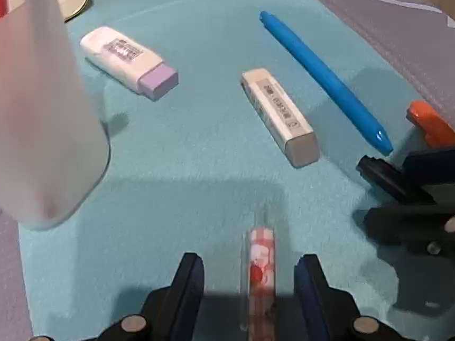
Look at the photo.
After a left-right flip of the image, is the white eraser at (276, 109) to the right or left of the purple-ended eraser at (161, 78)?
left
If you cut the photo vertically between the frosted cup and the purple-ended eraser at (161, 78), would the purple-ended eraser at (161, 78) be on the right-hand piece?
yes
